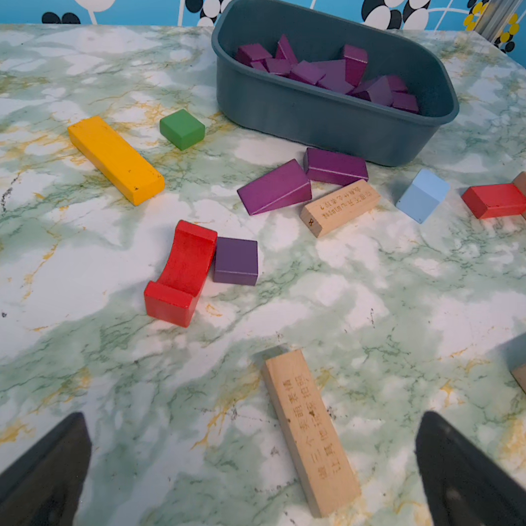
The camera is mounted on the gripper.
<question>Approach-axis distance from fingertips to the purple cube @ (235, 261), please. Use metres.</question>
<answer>About 0.143 m along the axis.</answer>
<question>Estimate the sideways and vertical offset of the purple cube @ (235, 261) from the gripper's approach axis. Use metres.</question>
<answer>The alignment correction needed for the purple cube @ (235, 261) in the gripper's frame is 0.007 m left and 0.032 m down.</answer>
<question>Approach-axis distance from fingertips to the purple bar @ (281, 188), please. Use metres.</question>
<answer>About 0.214 m along the axis.</answer>
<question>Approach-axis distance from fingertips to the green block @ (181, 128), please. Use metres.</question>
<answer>About 0.257 m along the axis.</answer>
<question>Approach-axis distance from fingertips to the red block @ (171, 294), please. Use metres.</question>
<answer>About 0.103 m along the axis.</answer>
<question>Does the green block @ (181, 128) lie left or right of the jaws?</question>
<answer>Left, that's it.</answer>
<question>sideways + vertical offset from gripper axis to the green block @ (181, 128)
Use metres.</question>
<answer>The in-plane displacement from the gripper axis to the green block @ (181, 128) amounts to 0.059 m left and 0.034 m up.</answer>
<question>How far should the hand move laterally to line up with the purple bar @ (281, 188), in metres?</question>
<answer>Roughly 0.031 m right for the purple bar @ (281, 188).</answer>
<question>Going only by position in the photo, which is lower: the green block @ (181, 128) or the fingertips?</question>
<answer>In the photo, the fingertips appear lower than the green block @ (181, 128).</answer>
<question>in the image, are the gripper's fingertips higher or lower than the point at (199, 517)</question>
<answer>The gripper's fingertips are higher in the image.</answer>
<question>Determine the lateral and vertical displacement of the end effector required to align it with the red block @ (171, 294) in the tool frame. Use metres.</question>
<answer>To line the gripper up with the red block @ (171, 294) in its own frame, it should move 0.044 m left and 0.030 m down.</answer>
